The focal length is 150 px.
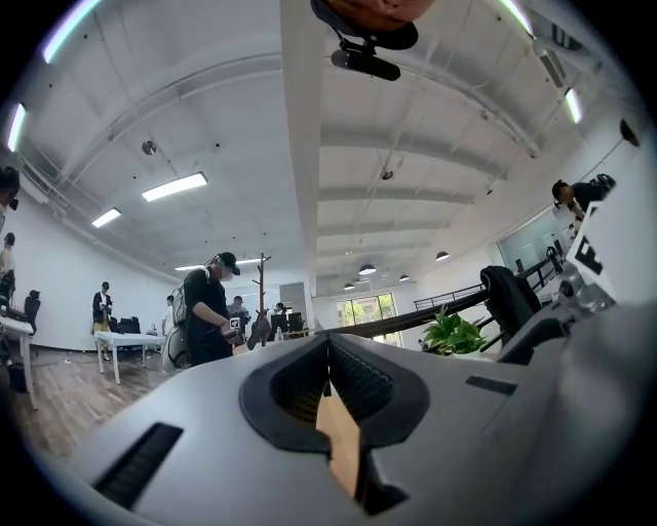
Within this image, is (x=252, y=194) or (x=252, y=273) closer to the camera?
(x=252, y=194)

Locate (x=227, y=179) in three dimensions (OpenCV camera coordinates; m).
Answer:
(-1.964, -1.596, 2.517)

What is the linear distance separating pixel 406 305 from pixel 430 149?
6032mm

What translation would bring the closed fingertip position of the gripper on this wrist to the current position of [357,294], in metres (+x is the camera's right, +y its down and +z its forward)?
(1.271, 1.391, 6.397)

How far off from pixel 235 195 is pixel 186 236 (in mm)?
2582

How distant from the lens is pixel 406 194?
3711mm

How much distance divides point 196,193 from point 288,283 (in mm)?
4040

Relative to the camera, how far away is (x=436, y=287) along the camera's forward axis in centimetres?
605.1

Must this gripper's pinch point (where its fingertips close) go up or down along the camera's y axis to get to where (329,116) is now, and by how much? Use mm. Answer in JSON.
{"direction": "up", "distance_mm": 2193}

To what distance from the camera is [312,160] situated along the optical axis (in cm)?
103.3

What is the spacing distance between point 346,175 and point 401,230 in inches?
123.29

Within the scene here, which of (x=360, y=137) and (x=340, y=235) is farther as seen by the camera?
(x=340, y=235)

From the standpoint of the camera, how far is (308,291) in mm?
5768

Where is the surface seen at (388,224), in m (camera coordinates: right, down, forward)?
(2.074, -1.246, 5.038)

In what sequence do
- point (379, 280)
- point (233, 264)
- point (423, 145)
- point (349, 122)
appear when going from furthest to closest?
1. point (379, 280)
2. point (423, 145)
3. point (349, 122)
4. point (233, 264)

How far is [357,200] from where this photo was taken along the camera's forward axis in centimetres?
377.5

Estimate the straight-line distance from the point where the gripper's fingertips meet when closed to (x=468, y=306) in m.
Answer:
1.22

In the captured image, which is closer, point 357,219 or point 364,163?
point 364,163

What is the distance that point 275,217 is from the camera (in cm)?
395.0

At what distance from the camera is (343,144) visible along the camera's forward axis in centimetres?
213.9

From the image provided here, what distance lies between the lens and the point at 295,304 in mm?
5453

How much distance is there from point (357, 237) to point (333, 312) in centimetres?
326.8

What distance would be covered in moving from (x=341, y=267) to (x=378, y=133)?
199.22 inches

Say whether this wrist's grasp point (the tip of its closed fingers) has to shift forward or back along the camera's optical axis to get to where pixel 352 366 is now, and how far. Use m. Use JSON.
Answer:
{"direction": "back", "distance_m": 0.025}

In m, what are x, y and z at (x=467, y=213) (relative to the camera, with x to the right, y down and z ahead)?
(5.187, -1.772, 4.481)

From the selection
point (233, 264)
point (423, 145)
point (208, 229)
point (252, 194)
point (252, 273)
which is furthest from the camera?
point (252, 273)

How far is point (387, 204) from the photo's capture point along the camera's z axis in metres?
4.05
